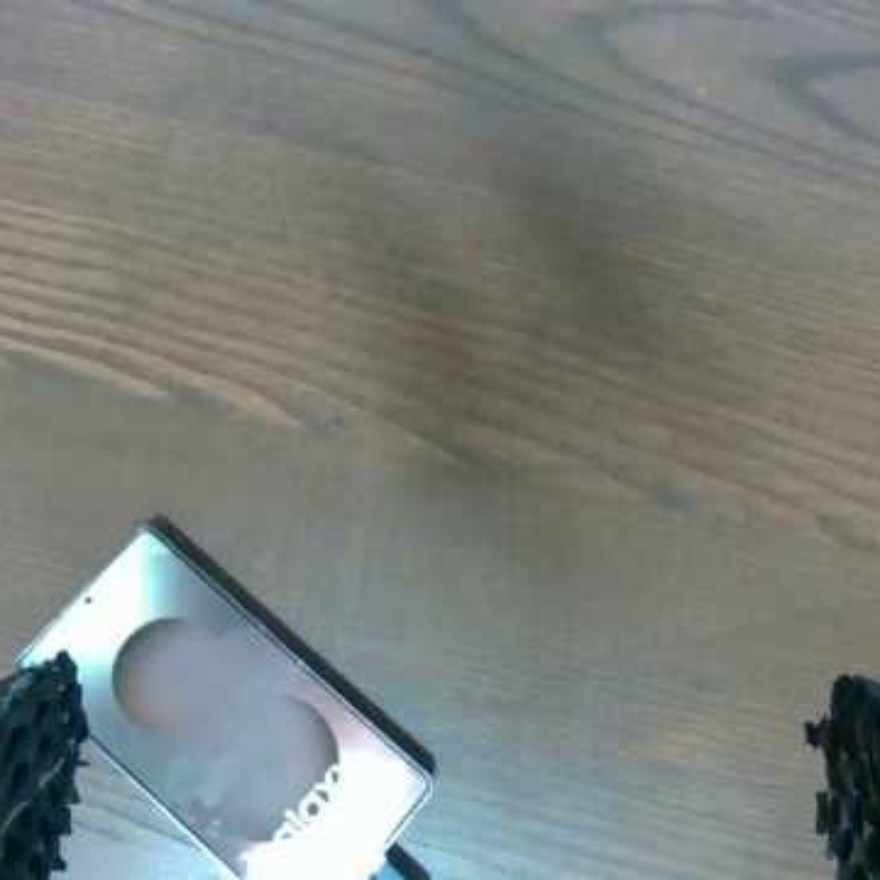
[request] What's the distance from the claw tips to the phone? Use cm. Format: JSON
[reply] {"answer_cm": 25.6}
